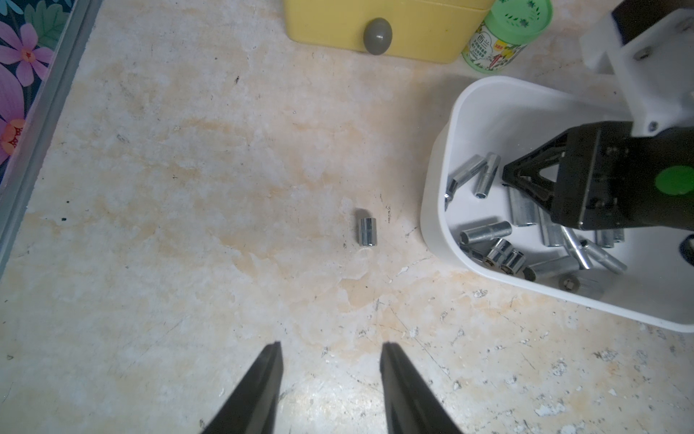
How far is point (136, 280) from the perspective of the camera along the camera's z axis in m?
0.224

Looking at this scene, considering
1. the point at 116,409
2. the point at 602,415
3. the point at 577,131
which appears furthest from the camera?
the point at 602,415

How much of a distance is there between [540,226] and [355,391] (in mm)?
246

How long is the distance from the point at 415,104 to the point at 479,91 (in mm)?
71

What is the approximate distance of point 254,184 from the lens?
24.7cm

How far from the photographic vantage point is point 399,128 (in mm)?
268

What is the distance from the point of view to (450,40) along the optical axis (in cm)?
25.3

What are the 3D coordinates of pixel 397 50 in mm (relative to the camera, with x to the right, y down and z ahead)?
(67, -175, 271)

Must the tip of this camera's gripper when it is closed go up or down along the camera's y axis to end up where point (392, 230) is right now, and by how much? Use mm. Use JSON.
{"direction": "up", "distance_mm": 38}

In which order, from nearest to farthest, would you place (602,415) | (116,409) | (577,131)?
(577,131)
(116,409)
(602,415)

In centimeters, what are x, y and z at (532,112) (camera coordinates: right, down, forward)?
(18.9, -9.6, 23.4)

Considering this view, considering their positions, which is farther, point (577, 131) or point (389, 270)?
point (389, 270)

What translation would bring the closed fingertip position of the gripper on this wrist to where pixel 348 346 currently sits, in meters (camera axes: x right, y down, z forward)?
(0.011, 0.062, 0.132)

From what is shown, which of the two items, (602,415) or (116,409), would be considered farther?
(602,415)

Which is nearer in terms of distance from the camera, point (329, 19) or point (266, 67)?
point (329, 19)

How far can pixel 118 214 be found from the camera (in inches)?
9.20

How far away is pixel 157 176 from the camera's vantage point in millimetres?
242

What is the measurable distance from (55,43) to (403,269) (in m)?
0.474

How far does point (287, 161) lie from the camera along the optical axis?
0.253 meters

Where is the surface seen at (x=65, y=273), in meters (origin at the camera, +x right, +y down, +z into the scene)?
(-0.249, 0.048, 0.222)

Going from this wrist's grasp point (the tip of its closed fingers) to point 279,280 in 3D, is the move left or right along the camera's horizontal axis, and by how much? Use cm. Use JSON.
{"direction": "left", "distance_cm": 5.5}

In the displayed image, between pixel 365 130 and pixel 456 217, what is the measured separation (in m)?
0.129

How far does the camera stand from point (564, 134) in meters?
0.179

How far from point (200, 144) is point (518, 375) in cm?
38.2

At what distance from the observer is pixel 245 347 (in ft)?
0.725

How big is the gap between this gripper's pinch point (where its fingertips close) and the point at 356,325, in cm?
14.4

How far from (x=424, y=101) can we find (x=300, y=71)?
14.4cm
